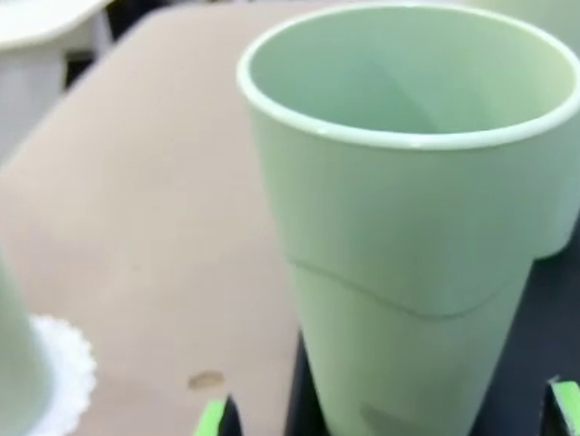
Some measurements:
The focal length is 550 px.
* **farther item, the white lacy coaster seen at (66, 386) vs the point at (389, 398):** the white lacy coaster seen at (66, 386)
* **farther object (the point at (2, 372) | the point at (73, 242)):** the point at (73, 242)
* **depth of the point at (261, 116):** 11.6 cm
